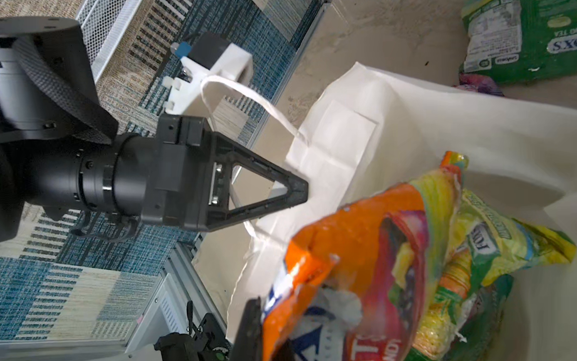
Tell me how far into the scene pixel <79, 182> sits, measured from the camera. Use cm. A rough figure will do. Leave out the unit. 18
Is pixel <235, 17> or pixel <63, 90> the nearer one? pixel <63, 90>
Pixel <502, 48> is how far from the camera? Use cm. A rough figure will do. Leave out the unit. 37
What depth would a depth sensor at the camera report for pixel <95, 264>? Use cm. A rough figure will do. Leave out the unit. 61
